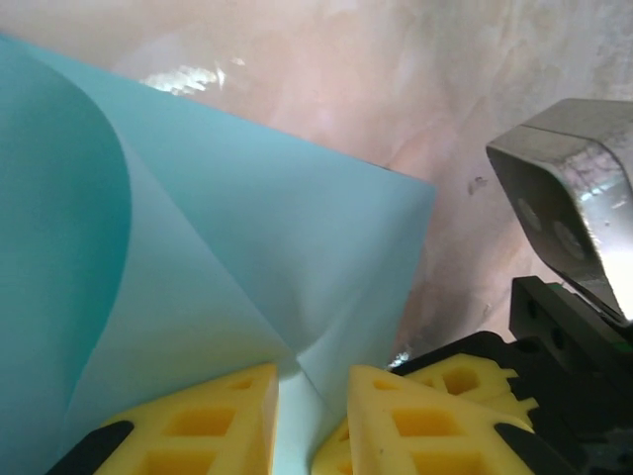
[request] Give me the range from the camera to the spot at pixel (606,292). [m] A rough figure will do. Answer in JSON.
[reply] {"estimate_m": 0.08}
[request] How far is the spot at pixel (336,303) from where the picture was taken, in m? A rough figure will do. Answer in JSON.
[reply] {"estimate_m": 0.11}
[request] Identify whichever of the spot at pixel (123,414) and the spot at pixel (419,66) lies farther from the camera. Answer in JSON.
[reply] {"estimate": "spot at pixel (419,66)"}
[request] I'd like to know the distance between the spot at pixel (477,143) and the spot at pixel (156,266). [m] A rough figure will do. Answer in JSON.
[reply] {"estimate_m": 0.12}
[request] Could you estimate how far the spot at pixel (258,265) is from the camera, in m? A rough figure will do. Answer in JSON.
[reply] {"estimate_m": 0.08}
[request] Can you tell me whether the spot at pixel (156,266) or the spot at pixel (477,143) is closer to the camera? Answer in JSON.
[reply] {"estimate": "spot at pixel (156,266)"}
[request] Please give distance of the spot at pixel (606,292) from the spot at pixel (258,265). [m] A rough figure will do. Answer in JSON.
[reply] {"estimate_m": 0.07}
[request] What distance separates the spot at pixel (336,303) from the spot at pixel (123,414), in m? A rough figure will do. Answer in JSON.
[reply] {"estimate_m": 0.06}
